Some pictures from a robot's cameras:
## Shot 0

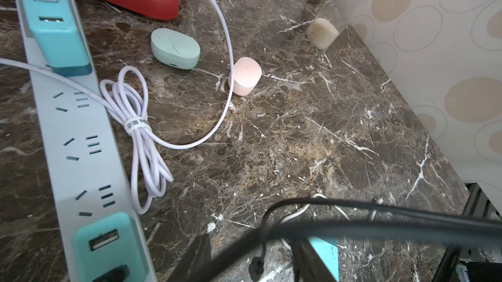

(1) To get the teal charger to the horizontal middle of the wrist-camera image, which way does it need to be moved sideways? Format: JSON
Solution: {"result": "right"}
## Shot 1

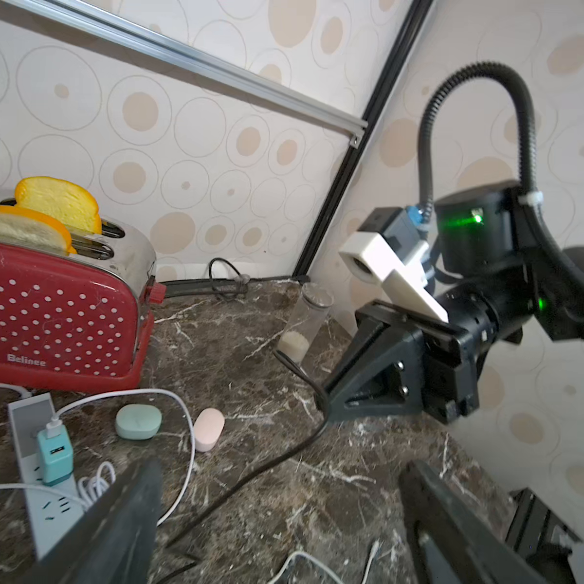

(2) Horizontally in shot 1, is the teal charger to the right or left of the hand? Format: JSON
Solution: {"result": "left"}
